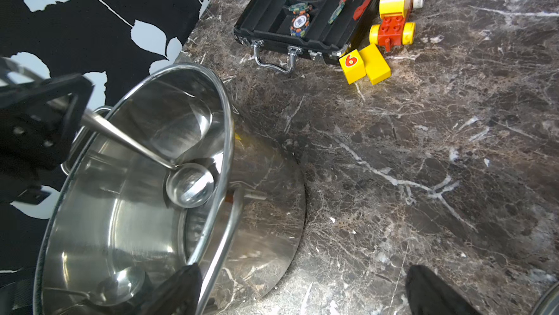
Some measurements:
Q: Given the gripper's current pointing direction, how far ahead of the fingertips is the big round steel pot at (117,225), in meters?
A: 0.149 m
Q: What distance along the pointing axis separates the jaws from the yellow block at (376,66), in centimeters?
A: 27.0 cm
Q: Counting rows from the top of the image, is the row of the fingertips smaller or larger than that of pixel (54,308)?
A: Smaller
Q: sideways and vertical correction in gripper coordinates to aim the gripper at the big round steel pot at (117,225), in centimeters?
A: Left 24.7 cm, down 12.0 cm
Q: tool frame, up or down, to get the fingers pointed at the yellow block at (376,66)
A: Up
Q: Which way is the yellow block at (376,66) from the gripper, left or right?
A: Right
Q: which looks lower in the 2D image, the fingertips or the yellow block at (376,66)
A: The fingertips
